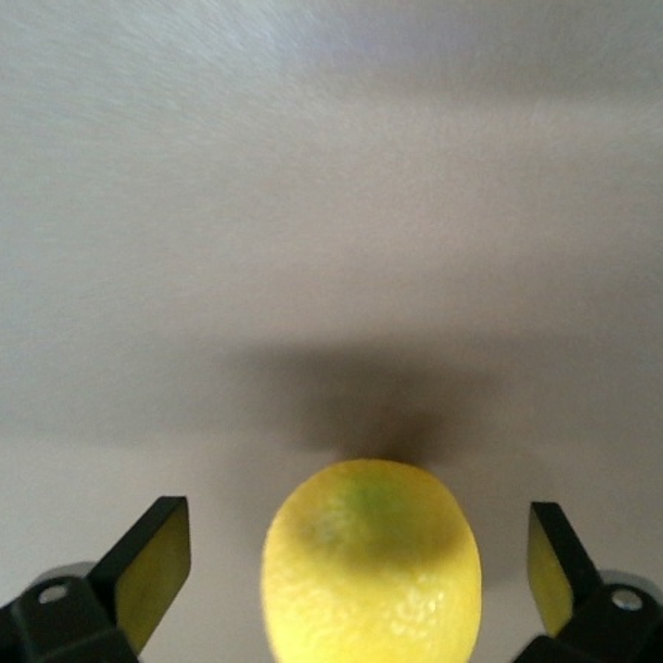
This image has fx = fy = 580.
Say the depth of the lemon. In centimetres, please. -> Somewhere near 13.7 cm.
